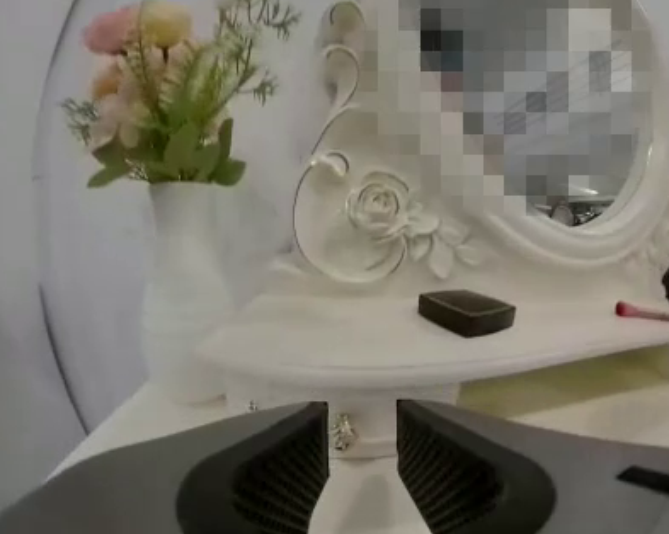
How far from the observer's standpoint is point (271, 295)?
0.887ft

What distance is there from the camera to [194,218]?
211mm

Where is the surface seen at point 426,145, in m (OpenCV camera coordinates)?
(0.088, -0.120, 0.227)

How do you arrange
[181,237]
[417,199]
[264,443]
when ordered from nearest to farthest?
[264,443], [181,237], [417,199]

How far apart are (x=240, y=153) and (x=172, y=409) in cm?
25.8

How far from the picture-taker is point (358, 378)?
134 mm

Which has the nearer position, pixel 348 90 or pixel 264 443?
pixel 264 443

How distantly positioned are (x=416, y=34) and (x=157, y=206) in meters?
0.321

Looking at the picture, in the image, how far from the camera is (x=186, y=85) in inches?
5.48

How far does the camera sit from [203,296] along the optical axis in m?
0.212

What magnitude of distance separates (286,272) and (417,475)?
22.0 centimetres

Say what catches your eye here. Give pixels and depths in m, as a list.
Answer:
- white drawer [373, 420]: 0.154 m

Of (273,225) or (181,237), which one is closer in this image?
(181,237)

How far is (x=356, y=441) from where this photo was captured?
15.8 cm

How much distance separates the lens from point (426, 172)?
23.9cm

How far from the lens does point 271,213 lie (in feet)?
0.882

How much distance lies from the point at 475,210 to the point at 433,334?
0.140 meters

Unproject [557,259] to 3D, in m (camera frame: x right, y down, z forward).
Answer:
(0.256, -0.010, 0.234)
